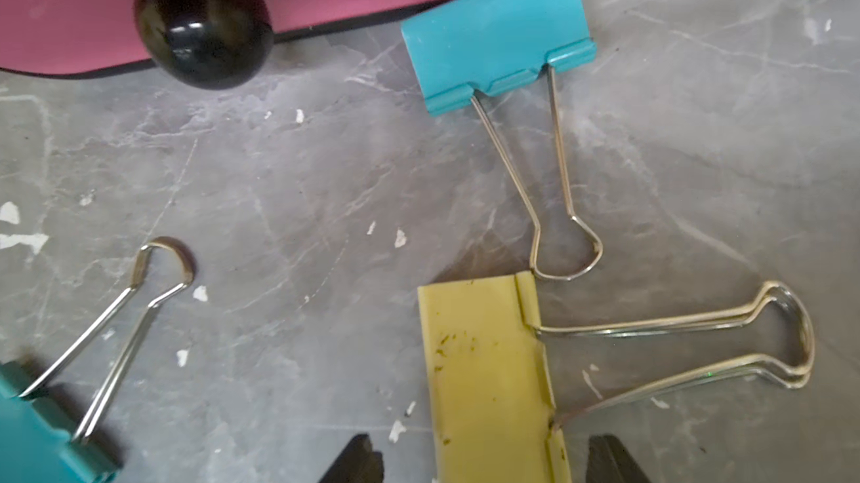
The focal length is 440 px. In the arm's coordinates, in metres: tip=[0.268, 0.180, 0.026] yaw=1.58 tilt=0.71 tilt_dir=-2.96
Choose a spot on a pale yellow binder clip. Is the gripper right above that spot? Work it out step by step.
Pale yellow binder clip: pixel (495, 419)
Spot straight below the gripper: (481, 453)
Gap right in the picture ≈ 0.003 m
Gap up in the picture ≈ 0.006 m
Picture right, in the arm's axes = (cos(yaw), sin(yaw)) = (cos(1.58), sin(1.58)) = (-0.009, 1.000)
Picture up, in the arm's axes = (-sin(yaw), cos(yaw)) = (-1.000, -0.009)
Move = gap right × picture right + gap up × picture up = 0.003 × (-0.009, 1.000) + 0.006 × (-1.000, -0.009) = (-0.006, 0.003) m
Goal = tip + move = (0.268, 0.180) + (-0.006, 0.003) = (0.262, 0.183) m
Distance to move = √((-0.006)² + 0.003²) = 0.007 m
Lined up (within 0.02 m)? 0.007 < 0.02, so yes
